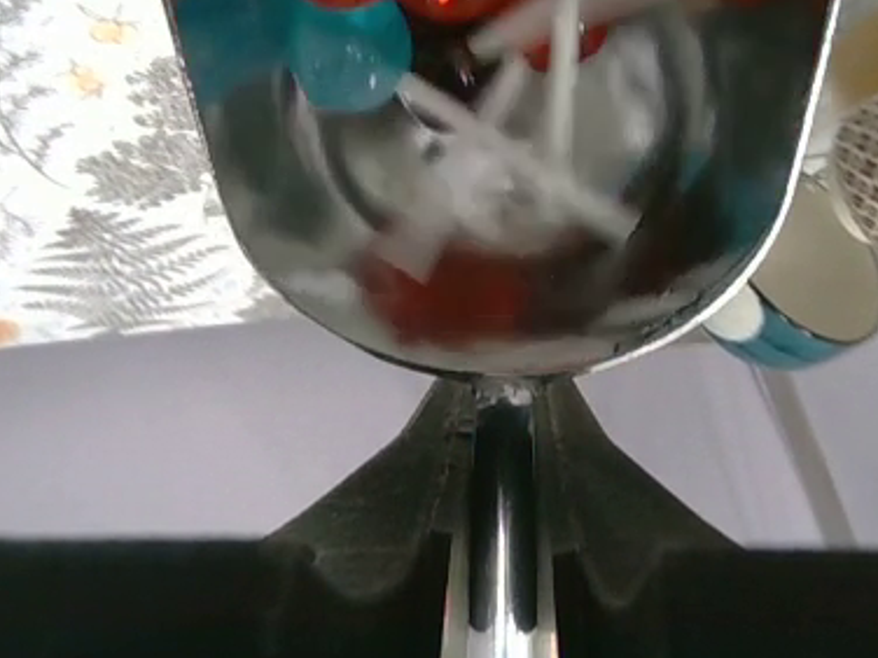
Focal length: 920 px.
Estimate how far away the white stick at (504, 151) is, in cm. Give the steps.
Actual span ≈ 3.5 cm
Opposite edges: (399, 85), (632, 232)
Span in the image = √((632 − 399)² + (232 − 85)²) = 275 px
Depth = focal length × actual span ÷ span in the image = 920 × 3.5 ÷ 275 = 11.7 cm
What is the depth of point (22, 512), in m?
0.50
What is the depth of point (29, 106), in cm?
32.0
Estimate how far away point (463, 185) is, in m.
0.12
